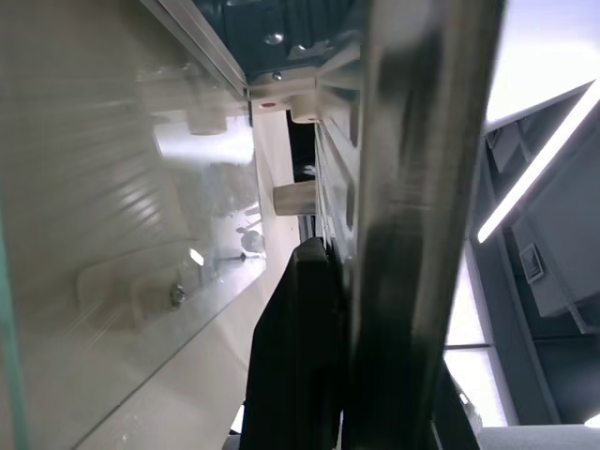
| farther item, the surface at <227, 60> vs the surface at <452, 118> | surface at <227, 60> |
| farther item, the surface at <240, 82> vs the surface at <262, 366> | surface at <240, 82> |
| farther item, the surface at <326, 284> vs the surface at <271, 188> | surface at <271, 188> |
| the surface at <271, 316> depth (m) | 0.068 |
